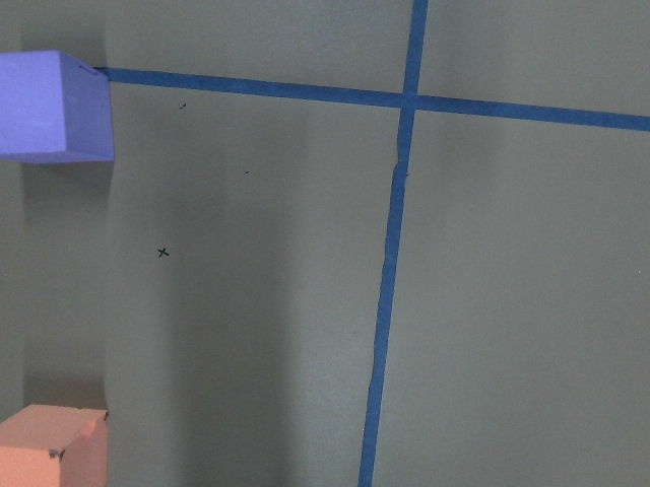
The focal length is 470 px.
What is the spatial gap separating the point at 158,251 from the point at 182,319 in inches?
2.09

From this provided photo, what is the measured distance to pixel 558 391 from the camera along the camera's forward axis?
13.49 inches

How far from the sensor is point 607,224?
33.2 centimetres

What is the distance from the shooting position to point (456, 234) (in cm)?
33.6

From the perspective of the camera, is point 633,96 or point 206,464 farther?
point 206,464

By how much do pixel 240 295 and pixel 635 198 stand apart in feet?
0.950

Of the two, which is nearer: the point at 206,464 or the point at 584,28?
the point at 584,28

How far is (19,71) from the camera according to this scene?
277mm

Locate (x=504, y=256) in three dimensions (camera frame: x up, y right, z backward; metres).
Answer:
(-0.010, 0.127, -0.336)

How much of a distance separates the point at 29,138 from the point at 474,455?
0.368 meters

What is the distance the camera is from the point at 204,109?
1.096 ft

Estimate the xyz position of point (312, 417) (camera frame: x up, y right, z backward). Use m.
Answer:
(-0.131, -0.010, -0.350)

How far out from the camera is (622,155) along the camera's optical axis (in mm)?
328

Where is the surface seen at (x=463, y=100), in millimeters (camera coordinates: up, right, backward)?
(99, 96, -328)

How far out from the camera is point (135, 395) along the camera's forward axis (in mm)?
353

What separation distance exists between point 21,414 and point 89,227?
0.144 m

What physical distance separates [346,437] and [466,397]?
0.094 m

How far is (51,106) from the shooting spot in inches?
10.93

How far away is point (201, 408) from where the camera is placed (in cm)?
35.2

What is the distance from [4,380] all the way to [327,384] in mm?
246
